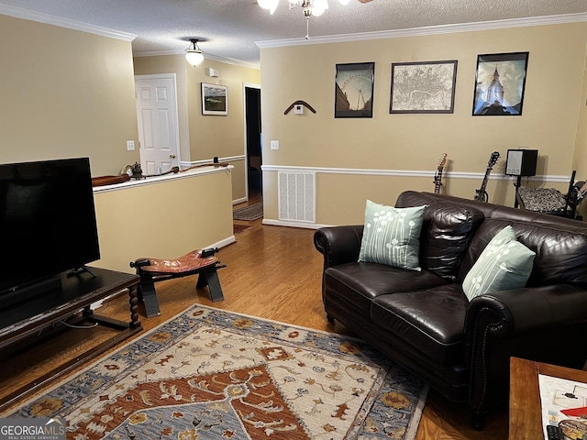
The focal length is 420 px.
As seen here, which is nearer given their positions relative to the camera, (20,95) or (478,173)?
(20,95)

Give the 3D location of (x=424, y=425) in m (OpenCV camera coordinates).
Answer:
(0.62, 0.97, 1.99)

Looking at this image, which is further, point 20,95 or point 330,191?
point 330,191

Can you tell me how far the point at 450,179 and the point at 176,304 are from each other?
133 inches

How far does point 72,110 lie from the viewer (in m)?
4.43

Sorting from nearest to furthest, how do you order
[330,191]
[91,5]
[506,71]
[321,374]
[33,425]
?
[33,425] → [321,374] → [91,5] → [506,71] → [330,191]

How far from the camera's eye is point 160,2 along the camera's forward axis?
12.1 feet

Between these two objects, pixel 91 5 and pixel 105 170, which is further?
pixel 105 170

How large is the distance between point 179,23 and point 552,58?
12.8ft

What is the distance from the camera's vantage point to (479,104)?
15.2 ft

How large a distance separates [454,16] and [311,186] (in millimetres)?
2511

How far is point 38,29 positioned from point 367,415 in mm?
4421

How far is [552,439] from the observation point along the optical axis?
1282 millimetres

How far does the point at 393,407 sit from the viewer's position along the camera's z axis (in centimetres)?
211

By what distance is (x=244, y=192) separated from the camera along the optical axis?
24.9ft

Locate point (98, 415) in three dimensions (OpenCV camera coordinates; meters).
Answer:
(-0.94, 0.94, 2.04)

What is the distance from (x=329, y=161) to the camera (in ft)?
17.9

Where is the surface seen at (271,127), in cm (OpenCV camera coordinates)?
(-30, -124, 569)

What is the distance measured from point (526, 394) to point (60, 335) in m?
2.73

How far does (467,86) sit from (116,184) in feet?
12.3

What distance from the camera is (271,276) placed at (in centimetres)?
396

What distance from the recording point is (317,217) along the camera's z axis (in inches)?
223

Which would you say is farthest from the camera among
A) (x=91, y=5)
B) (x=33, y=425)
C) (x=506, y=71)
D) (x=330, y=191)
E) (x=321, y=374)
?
(x=330, y=191)
